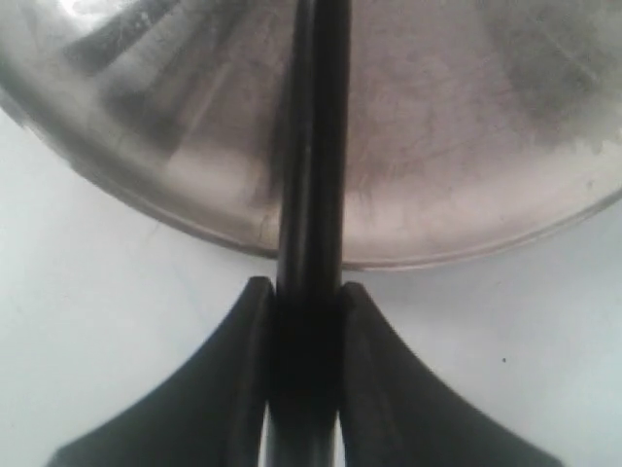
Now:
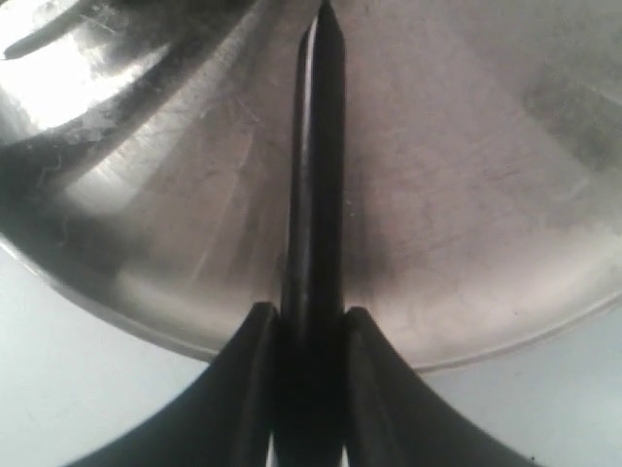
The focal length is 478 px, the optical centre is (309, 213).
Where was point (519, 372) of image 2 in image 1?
[498, 279]
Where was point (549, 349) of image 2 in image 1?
[527, 259]
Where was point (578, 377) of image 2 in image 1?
[551, 287]
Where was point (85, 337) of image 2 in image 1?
[81, 214]
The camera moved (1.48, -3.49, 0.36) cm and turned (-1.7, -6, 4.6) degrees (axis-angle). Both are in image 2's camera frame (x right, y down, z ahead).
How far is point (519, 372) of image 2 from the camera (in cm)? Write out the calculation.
Match in image 1: (498, 279)
Lens distortion: small
Without the rotation = (498, 279) rotated by (1.7, 6, -4.6) degrees = (562, 249)
Disparity in y = 249 - 372 = -123 px
Pixels from centre = 249 - 213 = 36 px
Depth = (focal length · move down - pixels from centre · move ahead) / disparity = (478 · (-3.49) - 36 · 0.36) / (-123) = (-1668.22 - 12.96) / (-123) = -1681.18 / (-123) = 13.7 cm
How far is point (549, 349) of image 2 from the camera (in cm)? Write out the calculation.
Match in image 1: (527, 259)
Lens distortion: small
Without the rotation = (527, 259) rotated by (1.7, 6, -4.6) degrees = (593, 226)
Disparity in y = 226 - 349 = -123 px
Pixels from centre = 226 - 213 = 13 px
Depth = (focal length · move down - pixels from centre · move ahead) / disparity = (478 · (-3.49) - 13 · 0.36) / (-123) = (-1668.22 - 4.68) / (-123) = -1672.9 / (-123) = 13.6 cm
